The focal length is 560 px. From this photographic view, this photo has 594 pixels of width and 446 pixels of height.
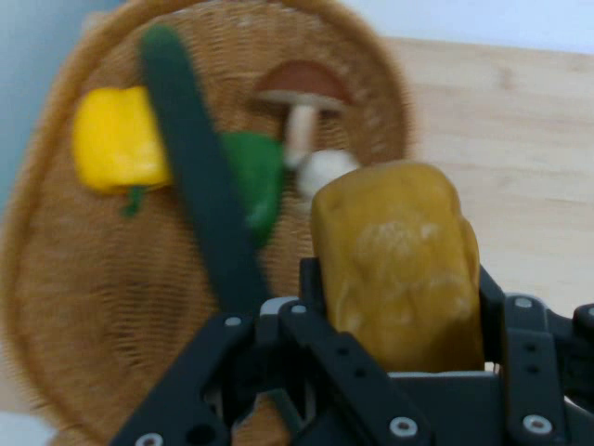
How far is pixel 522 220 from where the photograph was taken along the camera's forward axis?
42.6 cm

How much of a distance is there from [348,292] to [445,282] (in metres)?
0.026

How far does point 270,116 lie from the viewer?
1.406 ft

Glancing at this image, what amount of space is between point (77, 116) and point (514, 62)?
343 mm

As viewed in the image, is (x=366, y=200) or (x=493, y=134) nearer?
(x=366, y=200)

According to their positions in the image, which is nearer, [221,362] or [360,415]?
[360,415]

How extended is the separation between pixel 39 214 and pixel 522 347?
368 mm

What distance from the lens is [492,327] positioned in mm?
154

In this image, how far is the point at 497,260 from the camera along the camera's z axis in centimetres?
41.8

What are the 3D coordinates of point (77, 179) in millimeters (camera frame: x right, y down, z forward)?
(-161, -31, 413)

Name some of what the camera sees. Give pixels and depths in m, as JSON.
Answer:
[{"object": "yellow-brown potato", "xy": [397, 264], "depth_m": 0.154}]

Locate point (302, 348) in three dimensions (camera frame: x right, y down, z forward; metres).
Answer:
(0.001, 0.029, 0.128)

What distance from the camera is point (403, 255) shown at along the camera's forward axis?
15.4cm

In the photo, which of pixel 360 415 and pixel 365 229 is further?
pixel 365 229

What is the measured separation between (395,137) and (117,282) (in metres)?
0.226

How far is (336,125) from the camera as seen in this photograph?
42.1 centimetres

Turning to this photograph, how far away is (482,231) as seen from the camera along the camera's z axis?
0.424m

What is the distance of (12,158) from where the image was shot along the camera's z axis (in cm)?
46.1
